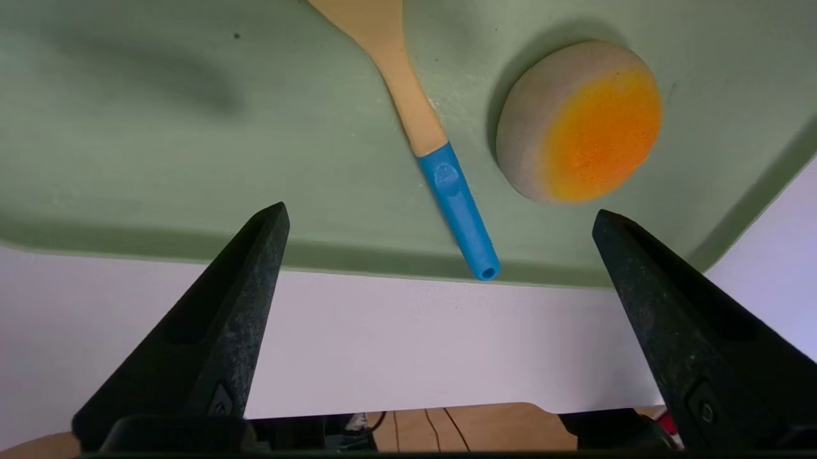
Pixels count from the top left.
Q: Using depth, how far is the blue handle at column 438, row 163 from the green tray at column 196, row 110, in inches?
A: Approx. 3.5 inches
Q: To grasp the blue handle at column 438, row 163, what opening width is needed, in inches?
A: Approx. 0.5 inches
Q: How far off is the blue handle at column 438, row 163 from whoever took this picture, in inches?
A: Approx. 6.4 inches
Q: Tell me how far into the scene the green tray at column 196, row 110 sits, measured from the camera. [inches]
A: Approx. 5.6 inches
